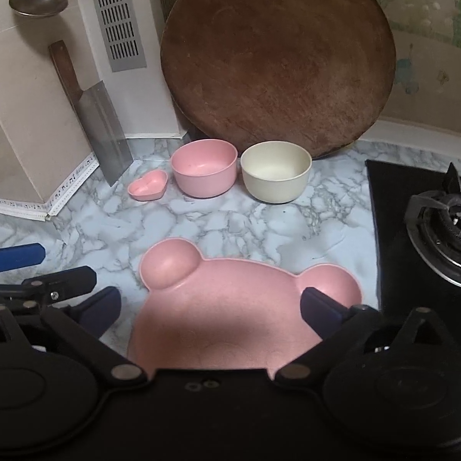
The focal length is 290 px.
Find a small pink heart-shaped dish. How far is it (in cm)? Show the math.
Location: (151, 187)
Edge pixels: (132, 198), (168, 176)
Size in the image = √((168 − 132)² + (198 − 176)²) = 42 px
Physical size ≈ 7.6 cm
Distance = focal length × physical size / size in the image = 290 × 7.6 / 42 = 52.5 cm
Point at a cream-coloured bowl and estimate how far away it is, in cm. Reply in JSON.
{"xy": [274, 168], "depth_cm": 48.8}
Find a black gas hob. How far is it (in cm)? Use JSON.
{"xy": [452, 236], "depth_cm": 29.7}
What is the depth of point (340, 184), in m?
0.46
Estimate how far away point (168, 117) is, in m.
0.52
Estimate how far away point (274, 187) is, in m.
0.41
